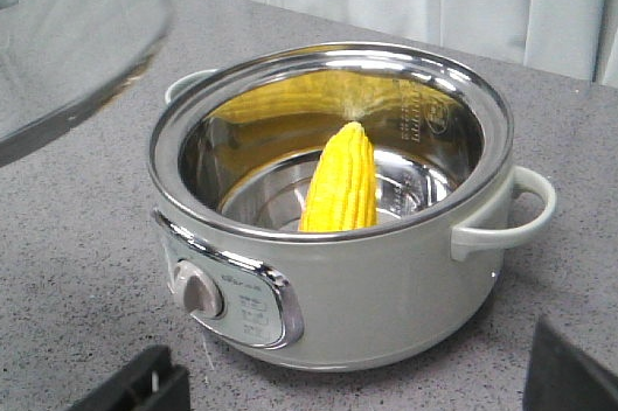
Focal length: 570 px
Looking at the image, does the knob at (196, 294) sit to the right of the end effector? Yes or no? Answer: no
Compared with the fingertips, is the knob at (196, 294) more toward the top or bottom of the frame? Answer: top
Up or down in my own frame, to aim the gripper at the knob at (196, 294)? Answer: down
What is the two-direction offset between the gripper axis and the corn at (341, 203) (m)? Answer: 0.005 to the left and 0.049 down
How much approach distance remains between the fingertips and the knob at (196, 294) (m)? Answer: 0.205
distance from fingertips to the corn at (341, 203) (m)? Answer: 0.267
